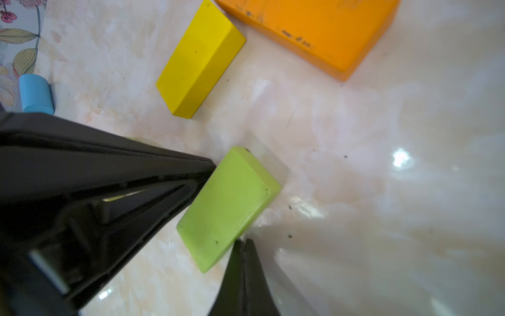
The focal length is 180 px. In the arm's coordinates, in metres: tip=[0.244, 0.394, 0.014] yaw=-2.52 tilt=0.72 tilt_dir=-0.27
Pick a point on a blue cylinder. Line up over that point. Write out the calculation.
Blue cylinder: at (39, 94)
Where the gripper would land: (251, 251)
Gap right in the image: about -0.332 m
Gap up in the image: about 0.137 m
Image right, in the arm's axes = (cos(yaw), sin(yaw)) = (cos(-2.52), sin(-2.52)) = (-0.813, -0.582)
Image up, in the arm's axes = (-sin(yaw), cos(yaw)) = (0.582, -0.813)
Move = gap right * image right + gap up * image up = -0.332 * (-0.813, -0.582) + 0.137 * (0.582, -0.813) = (0.350, 0.082) m
New position = tip + move = (0.244, 0.394) + (0.350, 0.082) = (0.594, 0.476) m
Distance to move = sqrt(0.350^2 + 0.082^2) = 0.359 m
Already lined up (within 0.02 m)? 0.359 >= 0.02, so no
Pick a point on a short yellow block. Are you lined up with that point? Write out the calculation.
Short yellow block: at (211, 43)
Where the gripper would land: (251, 251)
Gap right in the image: about -0.016 m
Gap up in the image: about 0.107 m
Image right, in the arm's axes = (cos(yaw), sin(yaw)) = (cos(-2.52), sin(-2.52)) = (-0.813, -0.582)
Image up, in the arm's axes = (-sin(yaw), cos(yaw)) = (0.582, -0.813)
Move = gap right * image right + gap up * image up = -0.016 * (-0.813, -0.582) + 0.107 * (0.582, -0.813) = (0.075, -0.078) m
New position = tip + move = (0.244, 0.394) + (0.075, -0.078) = (0.319, 0.316) m
Distance to move = sqrt(0.075^2 + (-0.078)^2) = 0.108 m
Lined up (within 0.02 m)? 0.108 >= 0.02, so no
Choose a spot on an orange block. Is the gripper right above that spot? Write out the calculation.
Orange block: at (330, 31)
Where the gripper would land: (251, 251)
Gap right in the image: about 0.044 m
Gap up in the image: about 0.093 m
Image right, in the arm's axes = (cos(yaw), sin(yaw)) = (cos(-2.52), sin(-2.52)) = (-0.813, -0.582)
Image up, in the arm's axes = (-sin(yaw), cos(yaw)) = (0.582, -0.813)
Move = gap right * image right + gap up * image up = 0.044 * (-0.813, -0.582) + 0.093 * (0.582, -0.813) = (0.018, -0.101) m
New position = tip + move = (0.244, 0.394) + (0.018, -0.101) = (0.262, 0.293) m
Distance to move = sqrt(0.018^2 + (-0.101)^2) = 0.103 m
Lined up (within 0.02 m)? 0.103 >= 0.02, so no
